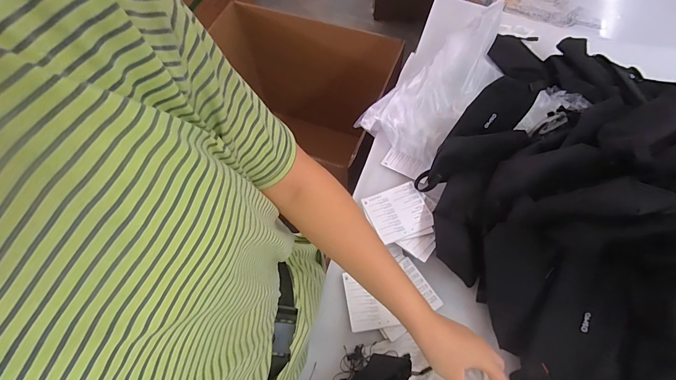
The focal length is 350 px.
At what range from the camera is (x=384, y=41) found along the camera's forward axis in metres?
1.103

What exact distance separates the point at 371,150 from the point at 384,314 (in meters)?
0.316

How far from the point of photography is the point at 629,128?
511mm

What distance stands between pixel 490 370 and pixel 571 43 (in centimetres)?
65.3

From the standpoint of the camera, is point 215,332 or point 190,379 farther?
point 215,332

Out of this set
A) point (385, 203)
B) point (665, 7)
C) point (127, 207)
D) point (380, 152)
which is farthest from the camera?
point (665, 7)

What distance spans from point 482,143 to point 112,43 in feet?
1.754

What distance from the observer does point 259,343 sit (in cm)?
32.9

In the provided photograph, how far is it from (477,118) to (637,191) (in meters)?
0.256

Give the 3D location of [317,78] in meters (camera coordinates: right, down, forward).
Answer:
(-0.079, -0.422, 1.323)

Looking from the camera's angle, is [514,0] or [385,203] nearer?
[385,203]

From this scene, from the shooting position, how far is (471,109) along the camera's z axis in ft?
1.916

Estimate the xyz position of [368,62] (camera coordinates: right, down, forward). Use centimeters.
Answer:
(10.2, -43.4, 118.8)

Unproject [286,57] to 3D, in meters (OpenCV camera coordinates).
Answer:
(-0.191, -0.495, 1.305)

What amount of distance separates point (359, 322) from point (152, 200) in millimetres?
410

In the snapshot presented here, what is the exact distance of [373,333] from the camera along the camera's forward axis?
0.531 m

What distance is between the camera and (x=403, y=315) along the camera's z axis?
1.303ft

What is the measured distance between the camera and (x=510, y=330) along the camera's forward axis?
0.507 meters

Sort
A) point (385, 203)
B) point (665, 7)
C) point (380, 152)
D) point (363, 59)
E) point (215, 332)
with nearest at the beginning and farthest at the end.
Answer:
point (215, 332) < point (385, 203) < point (380, 152) < point (665, 7) < point (363, 59)

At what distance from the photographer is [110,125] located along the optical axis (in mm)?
173

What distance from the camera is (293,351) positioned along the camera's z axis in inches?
15.59

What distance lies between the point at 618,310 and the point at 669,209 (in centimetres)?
14.4

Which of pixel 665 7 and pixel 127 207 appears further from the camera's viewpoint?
pixel 665 7
